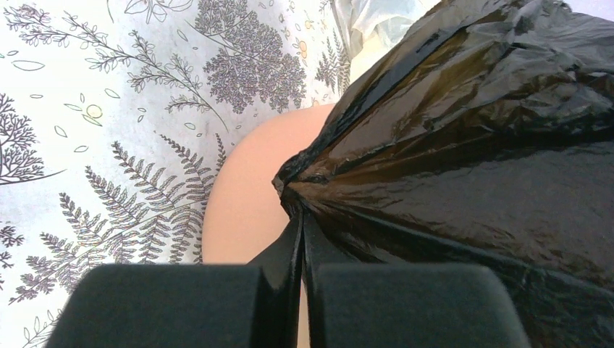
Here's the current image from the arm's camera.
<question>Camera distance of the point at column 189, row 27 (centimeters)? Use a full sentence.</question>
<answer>In this image, the depth of the point at column 189, row 27 is roughly 20.8 cm.</answer>
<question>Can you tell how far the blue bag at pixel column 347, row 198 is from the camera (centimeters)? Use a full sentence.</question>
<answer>I don't see the blue bag anywhere in the frame.</answer>
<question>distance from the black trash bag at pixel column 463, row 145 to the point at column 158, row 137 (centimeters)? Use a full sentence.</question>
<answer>The straight-line distance between the black trash bag at pixel column 463, row 145 and the point at column 158, row 137 is 17.4 cm.</answer>
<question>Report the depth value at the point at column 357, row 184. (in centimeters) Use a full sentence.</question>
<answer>The estimated depth of the point at column 357, row 184 from the camera is 11.6 cm.</answer>
